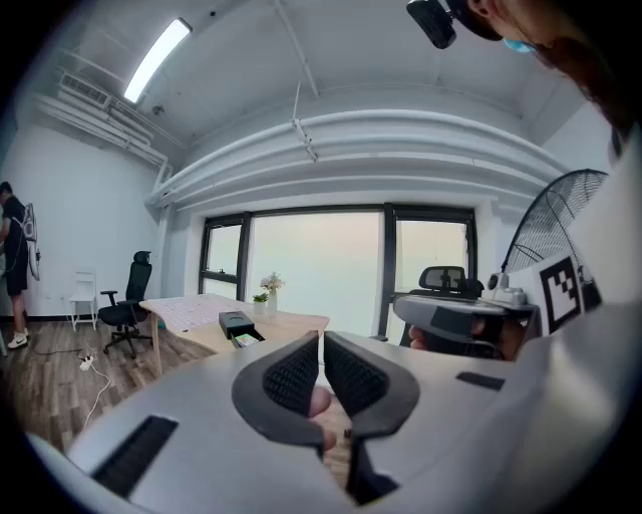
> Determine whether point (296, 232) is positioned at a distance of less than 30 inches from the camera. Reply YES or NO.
NO
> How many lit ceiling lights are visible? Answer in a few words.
One light
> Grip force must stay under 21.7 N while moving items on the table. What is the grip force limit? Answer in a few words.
21.7 N
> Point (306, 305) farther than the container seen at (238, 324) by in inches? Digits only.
35.0
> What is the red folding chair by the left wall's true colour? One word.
White
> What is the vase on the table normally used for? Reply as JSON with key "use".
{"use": "holding flowers"}
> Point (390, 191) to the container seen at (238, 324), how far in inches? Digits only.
56.0
